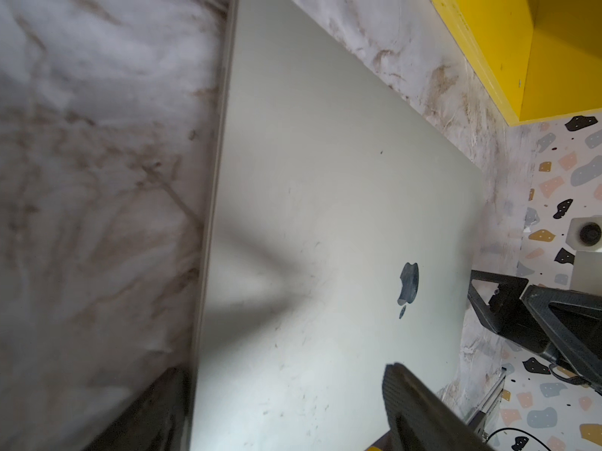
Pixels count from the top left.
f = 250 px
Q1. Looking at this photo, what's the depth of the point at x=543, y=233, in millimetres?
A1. 588 millimetres

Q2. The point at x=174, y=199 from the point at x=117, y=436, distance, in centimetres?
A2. 6.3 centimetres

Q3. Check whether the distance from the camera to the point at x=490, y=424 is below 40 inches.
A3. yes

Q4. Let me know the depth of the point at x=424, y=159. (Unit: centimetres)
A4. 19.2 centimetres

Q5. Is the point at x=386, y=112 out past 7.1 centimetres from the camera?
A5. yes

